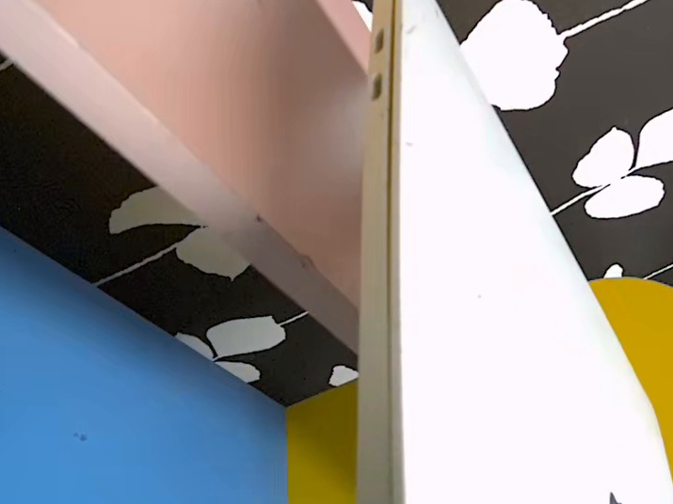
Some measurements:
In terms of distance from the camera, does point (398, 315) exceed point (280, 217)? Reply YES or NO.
NO.

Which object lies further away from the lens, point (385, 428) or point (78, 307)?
Point (78, 307).

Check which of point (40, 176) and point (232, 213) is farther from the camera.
Point (40, 176).

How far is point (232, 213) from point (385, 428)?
84 mm.

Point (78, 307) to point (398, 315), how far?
409 mm.

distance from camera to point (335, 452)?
571 mm.

